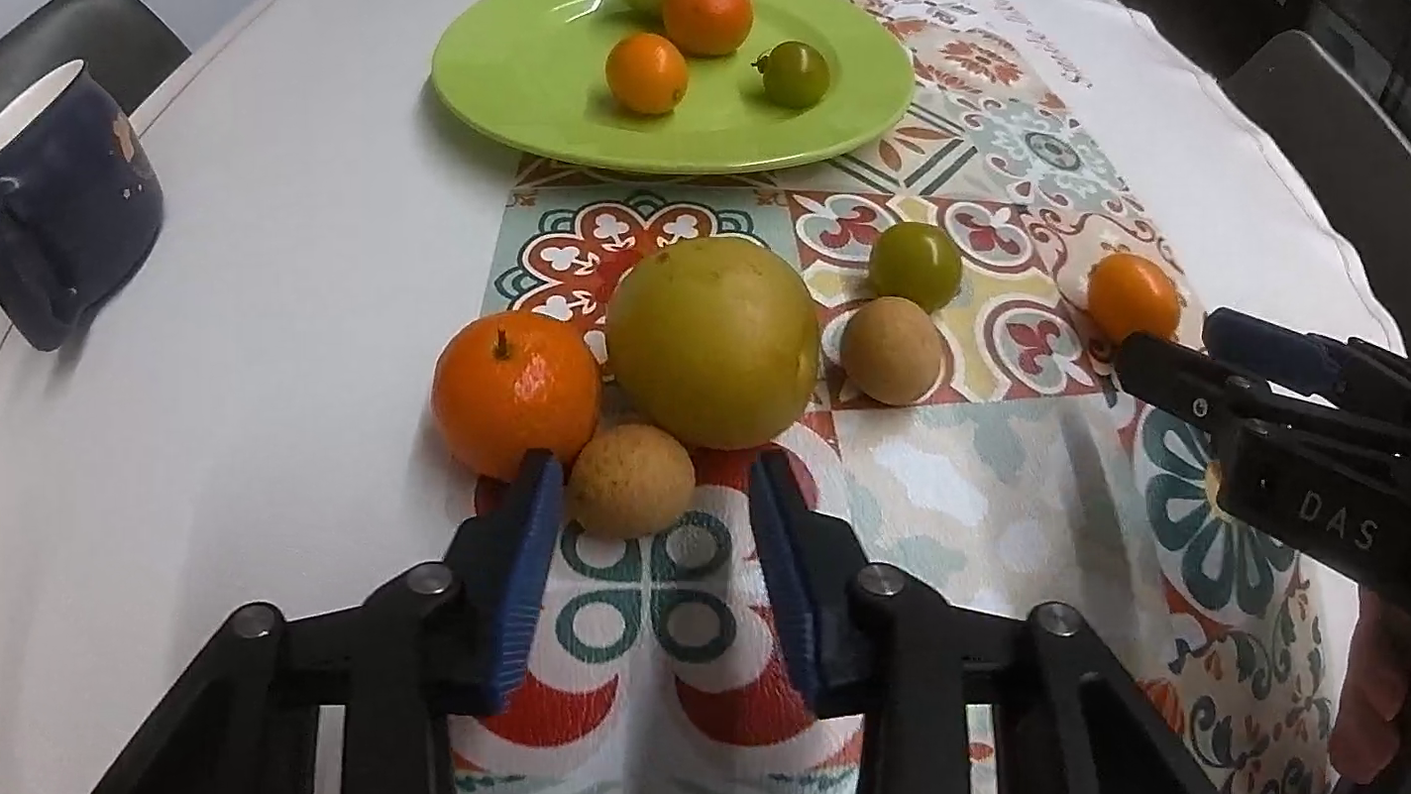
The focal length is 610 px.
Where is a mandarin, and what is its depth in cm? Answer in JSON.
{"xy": [518, 392], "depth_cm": 12.6}
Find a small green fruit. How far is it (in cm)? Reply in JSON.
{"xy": [796, 72], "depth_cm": 23.1}
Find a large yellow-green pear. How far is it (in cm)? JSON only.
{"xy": [713, 357], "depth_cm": 12.2}
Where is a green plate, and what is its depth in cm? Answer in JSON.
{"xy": [503, 92], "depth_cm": 23.8}
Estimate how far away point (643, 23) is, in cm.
29.6
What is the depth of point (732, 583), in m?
0.130
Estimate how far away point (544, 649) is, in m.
0.119
